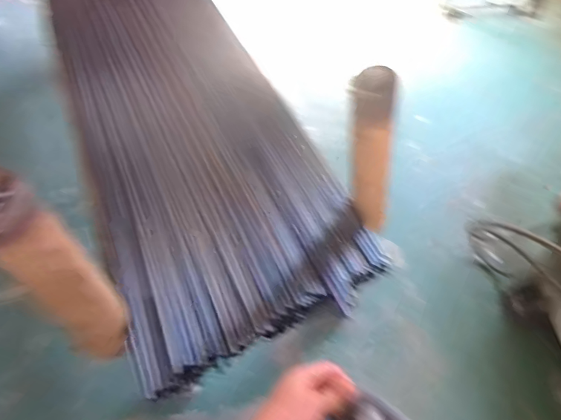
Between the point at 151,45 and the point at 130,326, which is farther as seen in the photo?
the point at 151,45

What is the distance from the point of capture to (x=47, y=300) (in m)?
0.845

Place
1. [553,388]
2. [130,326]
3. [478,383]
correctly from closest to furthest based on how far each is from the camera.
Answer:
1. [130,326]
2. [553,388]
3. [478,383]

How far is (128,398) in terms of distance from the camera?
1.637 meters

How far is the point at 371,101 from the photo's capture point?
2.460 ft

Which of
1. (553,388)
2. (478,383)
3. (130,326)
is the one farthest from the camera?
(478,383)

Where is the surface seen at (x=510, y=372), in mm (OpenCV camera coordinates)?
(787, 547, 1468)

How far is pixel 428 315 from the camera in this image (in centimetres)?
162.8

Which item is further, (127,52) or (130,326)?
(127,52)

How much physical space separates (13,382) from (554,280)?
5.818 feet

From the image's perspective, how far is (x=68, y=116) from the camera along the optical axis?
1483 millimetres

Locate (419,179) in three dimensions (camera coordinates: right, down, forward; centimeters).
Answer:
(62.2, -13.9, 187.8)

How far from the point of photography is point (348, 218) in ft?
3.577

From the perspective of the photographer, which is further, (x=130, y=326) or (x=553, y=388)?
(x=553, y=388)

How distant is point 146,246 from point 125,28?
2.762ft

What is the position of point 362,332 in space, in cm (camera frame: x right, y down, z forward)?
(29.4, 41.1, 155.2)

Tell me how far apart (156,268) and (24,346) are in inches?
33.05

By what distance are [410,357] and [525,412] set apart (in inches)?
15.71

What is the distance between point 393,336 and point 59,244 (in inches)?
44.26

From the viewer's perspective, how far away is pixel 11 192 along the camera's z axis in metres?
0.636

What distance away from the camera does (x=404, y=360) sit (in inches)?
59.27

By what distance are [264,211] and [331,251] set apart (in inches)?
7.60

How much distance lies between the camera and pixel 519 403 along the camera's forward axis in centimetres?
142.2
